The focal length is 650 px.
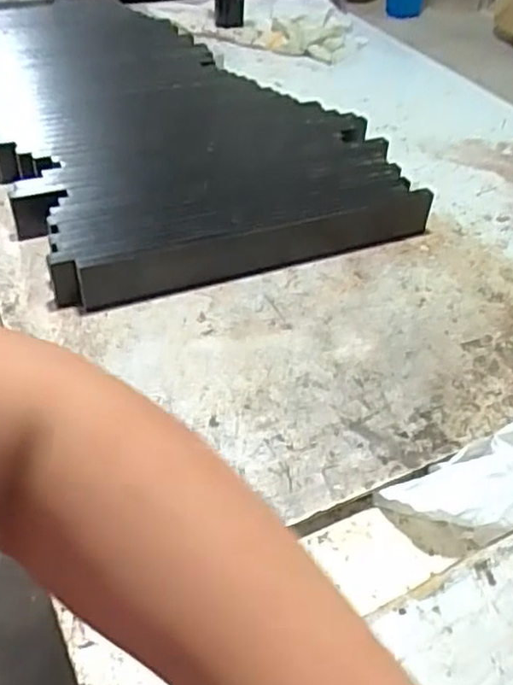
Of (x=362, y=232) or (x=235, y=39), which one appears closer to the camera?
(x=362, y=232)

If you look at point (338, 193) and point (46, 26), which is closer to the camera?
point (338, 193)

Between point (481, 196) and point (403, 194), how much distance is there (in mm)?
157

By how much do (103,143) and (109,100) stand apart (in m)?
0.136

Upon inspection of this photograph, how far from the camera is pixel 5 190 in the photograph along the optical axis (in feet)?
2.538

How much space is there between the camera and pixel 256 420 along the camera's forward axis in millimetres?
531

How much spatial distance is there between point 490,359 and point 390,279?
0.140m

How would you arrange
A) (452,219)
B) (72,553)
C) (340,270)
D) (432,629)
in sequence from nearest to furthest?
(72,553) → (432,629) → (340,270) → (452,219)

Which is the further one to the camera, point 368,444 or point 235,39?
point 235,39

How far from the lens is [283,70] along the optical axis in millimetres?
1167

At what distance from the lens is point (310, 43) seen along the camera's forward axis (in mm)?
1154

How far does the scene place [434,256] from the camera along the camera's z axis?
724 millimetres

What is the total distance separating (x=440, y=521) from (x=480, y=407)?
0.398ft

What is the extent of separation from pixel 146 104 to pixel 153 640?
83.4cm

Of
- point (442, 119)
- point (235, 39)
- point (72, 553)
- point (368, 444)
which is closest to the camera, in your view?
point (72, 553)

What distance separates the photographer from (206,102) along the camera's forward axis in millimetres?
913

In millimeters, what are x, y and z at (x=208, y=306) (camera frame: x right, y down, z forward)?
(-46, -35, 641)

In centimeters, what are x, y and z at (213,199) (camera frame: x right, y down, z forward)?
(-4.6, -15.4, 71.5)

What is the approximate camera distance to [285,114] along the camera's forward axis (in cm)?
87.5

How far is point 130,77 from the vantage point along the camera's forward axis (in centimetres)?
94.4

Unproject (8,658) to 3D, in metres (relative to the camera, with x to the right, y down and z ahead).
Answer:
(-0.488, 0.624, 1.274)

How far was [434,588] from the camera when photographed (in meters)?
0.376

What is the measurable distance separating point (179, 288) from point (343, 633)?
490mm
